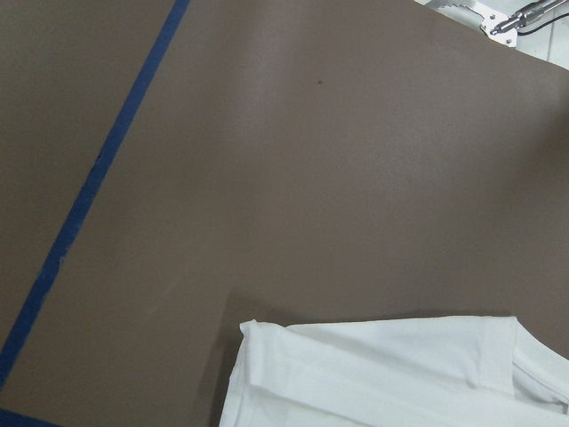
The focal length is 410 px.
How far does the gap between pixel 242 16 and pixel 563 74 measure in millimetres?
304

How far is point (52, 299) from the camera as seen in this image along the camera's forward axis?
24.7cm

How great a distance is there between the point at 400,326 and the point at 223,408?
0.132 m

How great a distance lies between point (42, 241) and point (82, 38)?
144 millimetres

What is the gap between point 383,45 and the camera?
1.137 feet

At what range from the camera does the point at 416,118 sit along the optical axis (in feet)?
1.108

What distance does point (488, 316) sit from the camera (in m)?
0.311

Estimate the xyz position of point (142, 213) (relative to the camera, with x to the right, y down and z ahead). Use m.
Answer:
(-0.093, -0.001, 0.271)

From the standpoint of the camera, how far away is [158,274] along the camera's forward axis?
10.41 inches

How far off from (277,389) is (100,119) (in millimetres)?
213

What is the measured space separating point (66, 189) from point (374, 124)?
8.94 inches

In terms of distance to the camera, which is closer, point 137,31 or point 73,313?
point 73,313

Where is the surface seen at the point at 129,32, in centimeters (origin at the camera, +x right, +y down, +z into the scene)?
(-11.2, -13.2, 29.7)

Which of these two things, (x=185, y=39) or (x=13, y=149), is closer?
(x=13, y=149)

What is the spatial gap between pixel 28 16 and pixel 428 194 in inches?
12.46

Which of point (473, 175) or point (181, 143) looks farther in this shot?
point (473, 175)

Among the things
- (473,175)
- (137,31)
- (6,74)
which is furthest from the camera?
(473,175)

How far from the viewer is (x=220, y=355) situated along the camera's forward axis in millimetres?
262

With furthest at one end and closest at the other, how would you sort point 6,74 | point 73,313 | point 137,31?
point 137,31 → point 6,74 → point 73,313

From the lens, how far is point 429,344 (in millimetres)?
295

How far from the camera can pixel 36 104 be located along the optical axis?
271mm

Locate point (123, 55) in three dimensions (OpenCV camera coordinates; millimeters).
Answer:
(-114, -113, 292)

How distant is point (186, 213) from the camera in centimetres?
27.8
